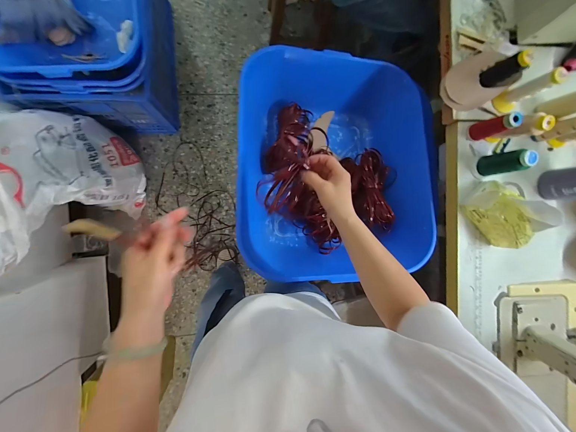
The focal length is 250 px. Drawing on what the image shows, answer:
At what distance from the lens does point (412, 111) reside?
711 millimetres

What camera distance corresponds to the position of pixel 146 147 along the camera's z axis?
1.294m

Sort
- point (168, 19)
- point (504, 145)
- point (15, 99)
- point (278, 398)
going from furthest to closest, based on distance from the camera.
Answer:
1. point (168, 19)
2. point (15, 99)
3. point (504, 145)
4. point (278, 398)

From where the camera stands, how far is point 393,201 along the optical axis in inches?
31.10

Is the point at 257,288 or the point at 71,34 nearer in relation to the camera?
the point at 71,34

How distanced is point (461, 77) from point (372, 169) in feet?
0.971

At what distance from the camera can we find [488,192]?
605 mm

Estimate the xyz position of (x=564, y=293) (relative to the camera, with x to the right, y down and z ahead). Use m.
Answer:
(0.755, 0.211, 0.680)

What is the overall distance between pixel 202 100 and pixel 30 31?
24.81 inches

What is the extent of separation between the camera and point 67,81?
2.608 feet

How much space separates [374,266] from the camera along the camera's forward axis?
426 millimetres

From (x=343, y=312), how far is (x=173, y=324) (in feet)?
3.112

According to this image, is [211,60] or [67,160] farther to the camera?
[211,60]

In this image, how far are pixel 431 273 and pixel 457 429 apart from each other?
1207 millimetres

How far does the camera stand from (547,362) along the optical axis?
627mm

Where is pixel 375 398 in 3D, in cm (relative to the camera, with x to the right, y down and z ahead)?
(7.4, 15.5, 21.2)

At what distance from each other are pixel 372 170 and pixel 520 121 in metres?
0.334

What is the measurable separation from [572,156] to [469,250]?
1.326 feet

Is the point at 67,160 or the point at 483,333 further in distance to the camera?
the point at 67,160

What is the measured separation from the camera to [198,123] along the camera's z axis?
1.297 meters

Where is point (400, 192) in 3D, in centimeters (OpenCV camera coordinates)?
(34.6, -7.3, 76.8)

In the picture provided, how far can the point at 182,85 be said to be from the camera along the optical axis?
1.284 metres

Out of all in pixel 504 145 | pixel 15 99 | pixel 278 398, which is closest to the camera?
pixel 278 398
